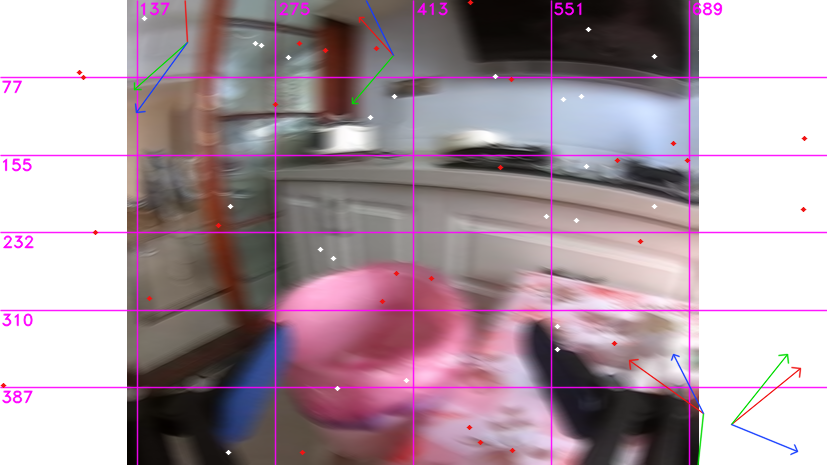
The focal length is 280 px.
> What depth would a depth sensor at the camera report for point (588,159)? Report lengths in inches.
Approx. 36.7 in.
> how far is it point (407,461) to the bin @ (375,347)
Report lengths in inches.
Approx. 10.6 in.
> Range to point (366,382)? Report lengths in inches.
Approx. 8.9 in.
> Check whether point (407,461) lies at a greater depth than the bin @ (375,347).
No.
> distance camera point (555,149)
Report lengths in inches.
Approx. 39.4 in.
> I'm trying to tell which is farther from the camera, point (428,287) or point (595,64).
Point (595,64).
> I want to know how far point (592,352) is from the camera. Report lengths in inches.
Approx. 12.6 in.
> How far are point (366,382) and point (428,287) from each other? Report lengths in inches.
Approx. 7.7 in.
